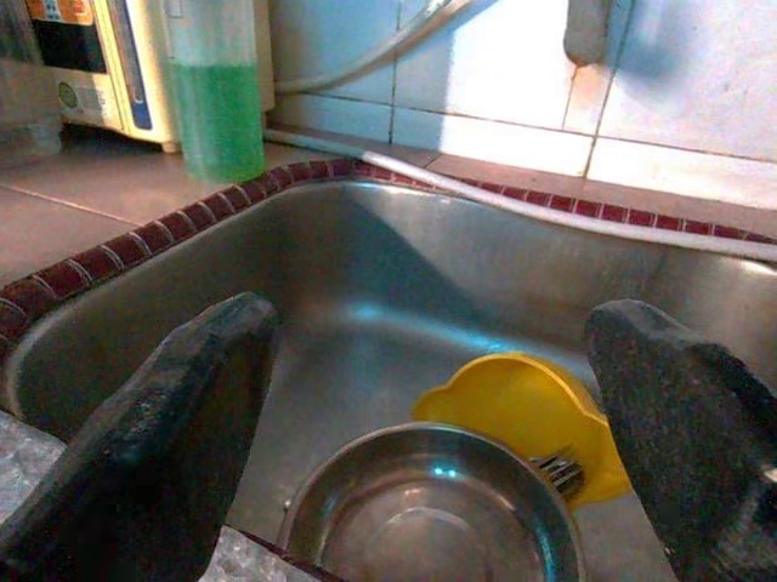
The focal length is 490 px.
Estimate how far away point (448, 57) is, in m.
0.446
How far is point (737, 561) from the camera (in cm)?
6.0
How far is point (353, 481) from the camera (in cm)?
32.4
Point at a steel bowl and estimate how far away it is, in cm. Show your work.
Position in the image: (425, 502)
Edge pixels: (291, 502), (563, 502)
Size in pixels = 563 - 291 = 272 px
True size: about 16.6 cm
Distance = focal length * true size / size in pixels = 490 * 16.6 / 272 = 29.9 cm
